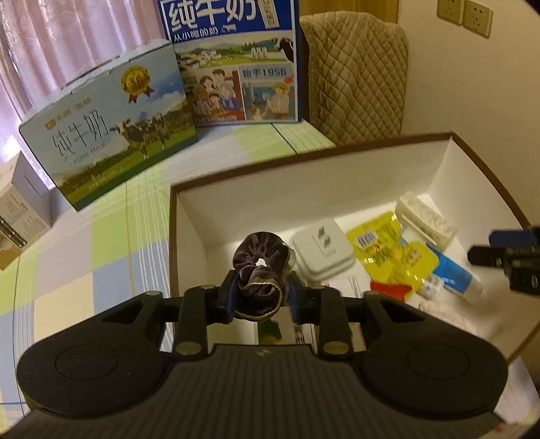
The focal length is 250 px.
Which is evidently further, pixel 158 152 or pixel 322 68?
pixel 322 68

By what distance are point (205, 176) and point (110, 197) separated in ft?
0.897

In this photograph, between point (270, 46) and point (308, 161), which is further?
point (270, 46)

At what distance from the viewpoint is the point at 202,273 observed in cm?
25.8

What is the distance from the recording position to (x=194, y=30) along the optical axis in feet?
1.070

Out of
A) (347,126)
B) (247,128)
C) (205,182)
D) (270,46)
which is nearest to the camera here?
(205,182)

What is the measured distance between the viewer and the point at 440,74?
0.515 meters

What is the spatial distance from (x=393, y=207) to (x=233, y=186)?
230 mm

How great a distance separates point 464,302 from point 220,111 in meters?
0.511

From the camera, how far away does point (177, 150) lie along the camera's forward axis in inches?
17.37

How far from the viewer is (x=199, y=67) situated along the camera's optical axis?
383 mm

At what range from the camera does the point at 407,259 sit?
9.88 inches

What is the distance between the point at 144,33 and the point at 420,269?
134.6 centimetres

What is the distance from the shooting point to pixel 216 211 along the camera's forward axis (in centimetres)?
26.3

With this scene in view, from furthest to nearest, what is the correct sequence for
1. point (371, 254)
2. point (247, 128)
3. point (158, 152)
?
1. point (247, 128)
2. point (158, 152)
3. point (371, 254)

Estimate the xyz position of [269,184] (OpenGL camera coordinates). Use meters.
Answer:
(0.007, 0.031, -0.250)

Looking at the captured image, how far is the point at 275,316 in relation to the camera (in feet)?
0.743

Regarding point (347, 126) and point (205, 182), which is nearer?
point (205, 182)

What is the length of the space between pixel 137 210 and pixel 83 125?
167mm

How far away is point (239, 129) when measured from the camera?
1.556 ft

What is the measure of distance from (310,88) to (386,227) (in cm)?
38.7

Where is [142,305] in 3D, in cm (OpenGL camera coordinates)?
(-4.4, -3.3, -8.1)

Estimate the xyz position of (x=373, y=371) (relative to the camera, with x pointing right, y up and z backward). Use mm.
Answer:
(27, -38, -48)
